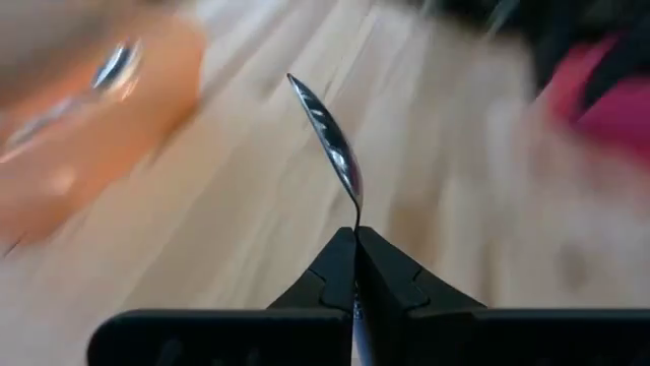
**Is it pixel (168, 84) or pixel (421, 38) that's closer to the camera?
[A] pixel (421, 38)
[B] pixel (168, 84)**
B

**camera to pixel (379, 195) distance pls
[A] 19.3 inches
[B] 36.0 inches
[C] 10.4 inches
[D] 5.6 inches**
C

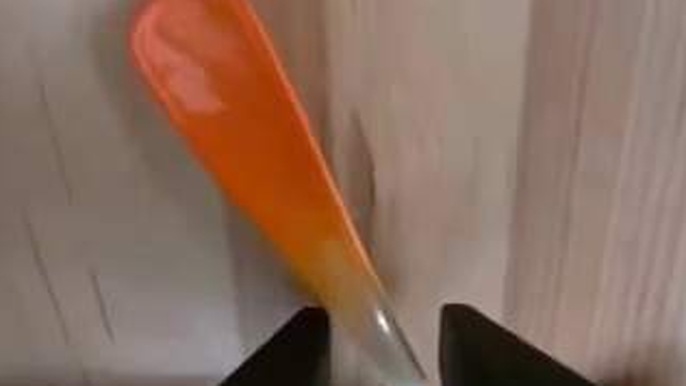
**camera to pixel (556, 185) distance pls
[A] 4.5 inches
[B] 2.2 inches**
A

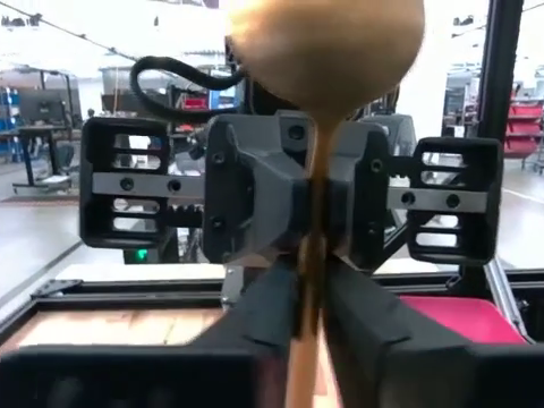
**camera to pixel (43, 289) distance pls
[A] 54.7 inches
[B] 16.9 inches
[C] 25.0 inches
[D] 37.0 inches**
C

